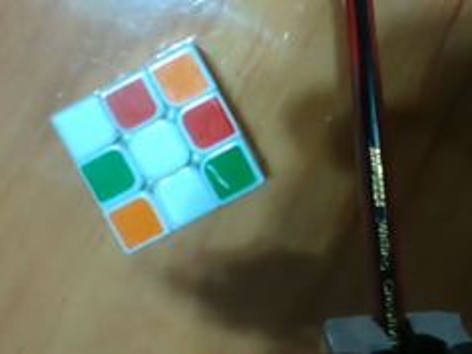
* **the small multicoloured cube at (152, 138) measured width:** 2.1 inches
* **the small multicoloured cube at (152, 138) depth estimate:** 12.0 inches
